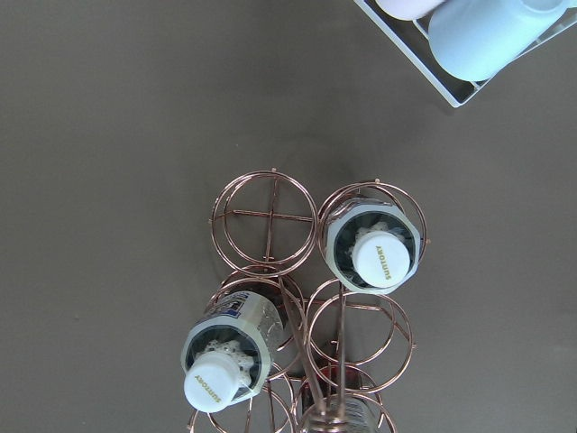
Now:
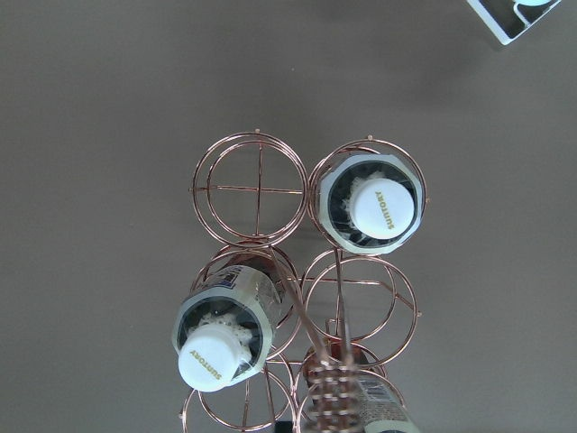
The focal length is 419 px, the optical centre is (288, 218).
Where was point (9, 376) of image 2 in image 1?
out of view
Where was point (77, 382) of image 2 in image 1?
out of view
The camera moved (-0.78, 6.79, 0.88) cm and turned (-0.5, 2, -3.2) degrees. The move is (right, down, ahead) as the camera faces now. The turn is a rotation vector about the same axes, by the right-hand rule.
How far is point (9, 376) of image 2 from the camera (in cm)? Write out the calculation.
In image 1: out of view, so can't triangulate
Depth by eye ≈ 47.5 cm
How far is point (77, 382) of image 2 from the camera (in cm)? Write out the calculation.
In image 1: out of view, so can't triangulate
Depth by eye ≈ 47.6 cm
